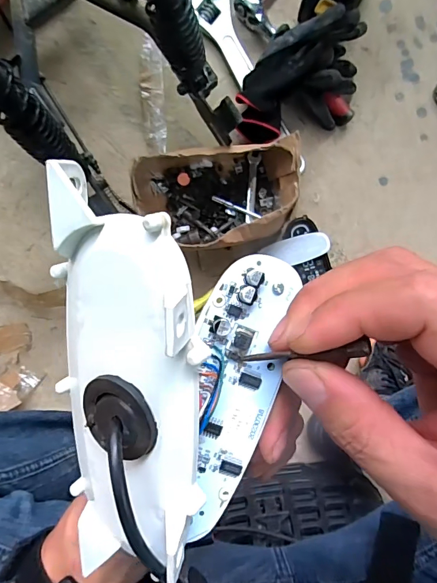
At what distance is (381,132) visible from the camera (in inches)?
24.80

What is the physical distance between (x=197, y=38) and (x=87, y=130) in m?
0.26

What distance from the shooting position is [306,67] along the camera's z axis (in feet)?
1.84

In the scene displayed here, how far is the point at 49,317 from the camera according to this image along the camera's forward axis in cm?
63.9

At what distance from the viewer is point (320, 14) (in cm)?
55.6

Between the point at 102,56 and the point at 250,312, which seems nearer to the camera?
the point at 250,312

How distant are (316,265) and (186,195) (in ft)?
0.75

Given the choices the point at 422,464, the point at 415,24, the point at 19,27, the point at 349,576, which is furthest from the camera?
the point at 415,24

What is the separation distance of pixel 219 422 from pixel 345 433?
1.90 inches

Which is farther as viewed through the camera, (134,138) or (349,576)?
(134,138)

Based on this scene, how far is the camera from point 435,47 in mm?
619

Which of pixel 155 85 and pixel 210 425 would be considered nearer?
pixel 210 425

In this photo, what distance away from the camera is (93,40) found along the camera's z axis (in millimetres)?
626

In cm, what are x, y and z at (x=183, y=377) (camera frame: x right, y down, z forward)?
(-1.1, 2.6, 12.2)

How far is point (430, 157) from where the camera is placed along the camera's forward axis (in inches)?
24.69

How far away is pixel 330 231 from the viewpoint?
0.63 meters

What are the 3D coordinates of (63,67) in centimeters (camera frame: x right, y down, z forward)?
(-23.9, -34.4, 61.8)

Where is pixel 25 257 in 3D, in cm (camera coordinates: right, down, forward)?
(-30.5, -5.3, 63.6)

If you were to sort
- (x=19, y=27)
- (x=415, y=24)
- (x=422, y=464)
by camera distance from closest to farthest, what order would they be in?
(x=422, y=464) → (x=19, y=27) → (x=415, y=24)

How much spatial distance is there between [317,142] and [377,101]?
0.11 meters

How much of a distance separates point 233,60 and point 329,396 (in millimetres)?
614

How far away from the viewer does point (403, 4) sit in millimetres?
623

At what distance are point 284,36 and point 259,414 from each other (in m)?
0.58
